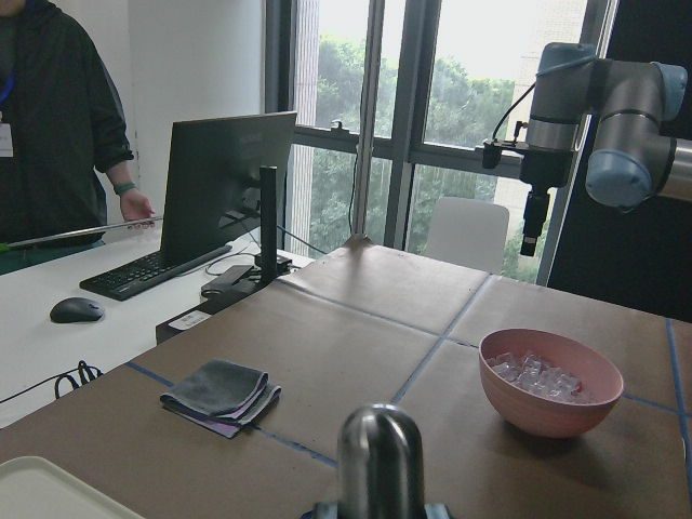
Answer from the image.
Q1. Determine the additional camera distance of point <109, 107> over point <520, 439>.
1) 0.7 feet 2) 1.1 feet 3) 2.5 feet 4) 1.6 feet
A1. 3

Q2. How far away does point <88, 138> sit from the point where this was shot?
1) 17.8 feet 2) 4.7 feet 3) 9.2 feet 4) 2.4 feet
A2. 2

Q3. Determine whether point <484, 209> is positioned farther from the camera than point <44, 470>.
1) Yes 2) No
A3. 1

